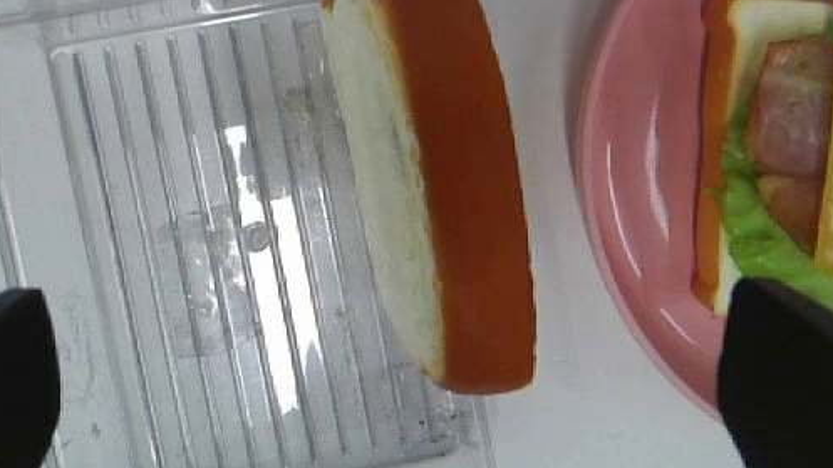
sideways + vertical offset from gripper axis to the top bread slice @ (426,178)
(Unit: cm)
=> Right: 0.8 cm, then up: 0.7 cm.
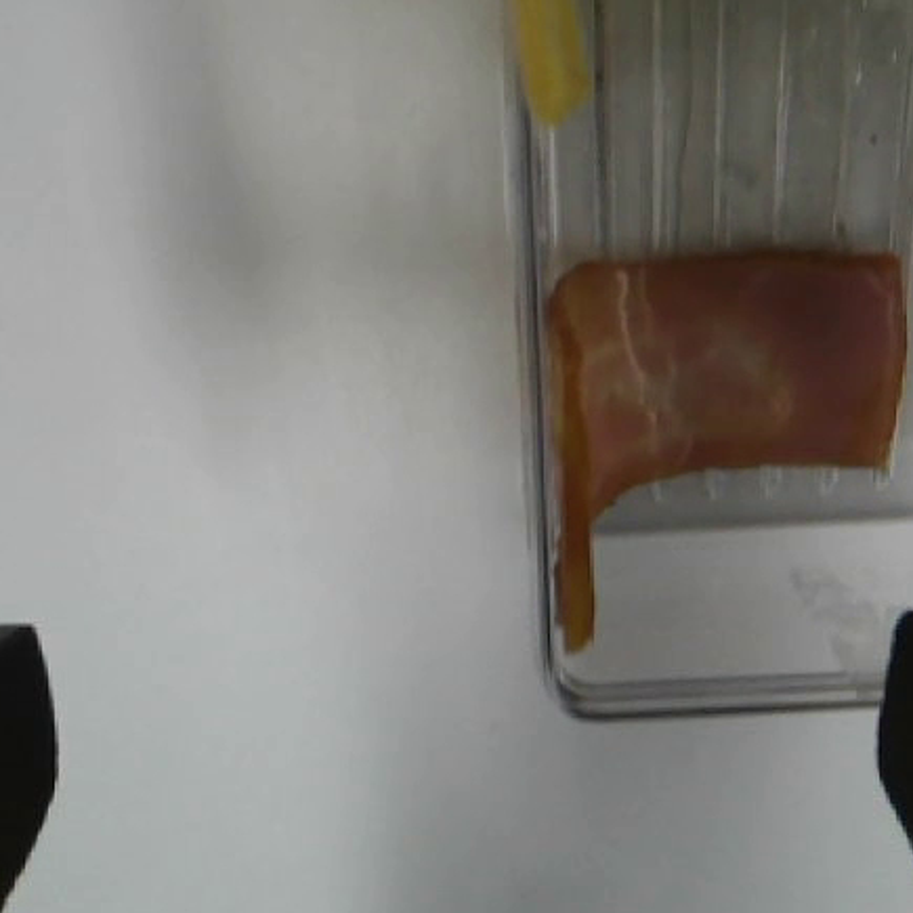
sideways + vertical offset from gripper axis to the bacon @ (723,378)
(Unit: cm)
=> Right: 5.1 cm, then up: 0.9 cm.
